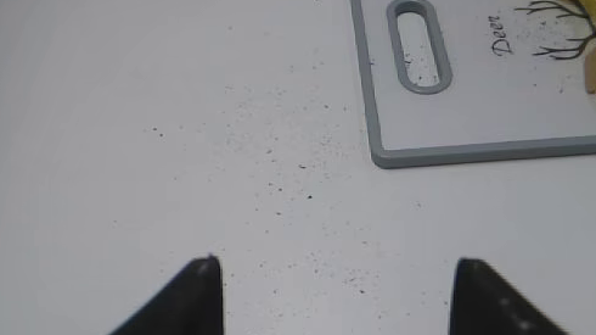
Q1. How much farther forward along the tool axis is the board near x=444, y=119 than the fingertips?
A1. 11.9 in

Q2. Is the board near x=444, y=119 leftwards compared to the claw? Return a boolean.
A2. false

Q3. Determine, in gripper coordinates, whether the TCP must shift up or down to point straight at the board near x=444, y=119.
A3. down

